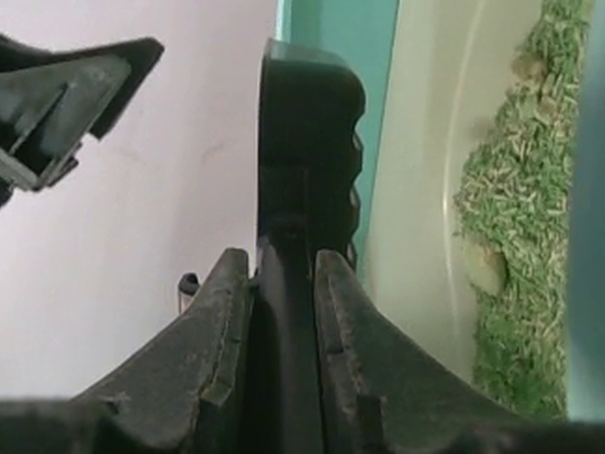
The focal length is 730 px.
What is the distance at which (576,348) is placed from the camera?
139 millimetres

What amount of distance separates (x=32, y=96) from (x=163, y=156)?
1.519 feet

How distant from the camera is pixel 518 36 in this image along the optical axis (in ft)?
1.359

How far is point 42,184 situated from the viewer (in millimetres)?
404

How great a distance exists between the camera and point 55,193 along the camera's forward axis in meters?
0.835

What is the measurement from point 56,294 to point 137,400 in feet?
2.741

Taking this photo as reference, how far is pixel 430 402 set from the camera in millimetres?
82

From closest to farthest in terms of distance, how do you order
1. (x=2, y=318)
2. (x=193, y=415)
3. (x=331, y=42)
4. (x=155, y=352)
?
(x=193, y=415), (x=155, y=352), (x=331, y=42), (x=2, y=318)

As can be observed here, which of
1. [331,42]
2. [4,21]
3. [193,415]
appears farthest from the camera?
[4,21]

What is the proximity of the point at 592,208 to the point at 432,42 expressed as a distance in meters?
0.305

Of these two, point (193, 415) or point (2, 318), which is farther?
point (2, 318)

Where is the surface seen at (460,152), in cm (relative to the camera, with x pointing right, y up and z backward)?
(9.4, 4.5, -43.3)

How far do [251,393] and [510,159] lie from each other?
0.330m

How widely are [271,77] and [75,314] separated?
2.511 ft

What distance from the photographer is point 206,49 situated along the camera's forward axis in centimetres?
83.6

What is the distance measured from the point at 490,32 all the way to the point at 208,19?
483 millimetres

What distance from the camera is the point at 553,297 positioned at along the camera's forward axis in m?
0.371

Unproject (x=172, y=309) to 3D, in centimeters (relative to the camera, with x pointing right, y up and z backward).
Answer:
(-16.1, -10.0, -91.0)

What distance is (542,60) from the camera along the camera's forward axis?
0.394m

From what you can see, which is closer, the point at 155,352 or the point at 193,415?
the point at 193,415

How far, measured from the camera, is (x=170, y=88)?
83.7cm

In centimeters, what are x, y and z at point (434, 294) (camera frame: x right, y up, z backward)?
(8.0, -4.0, -44.9)

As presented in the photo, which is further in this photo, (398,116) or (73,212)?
(73,212)
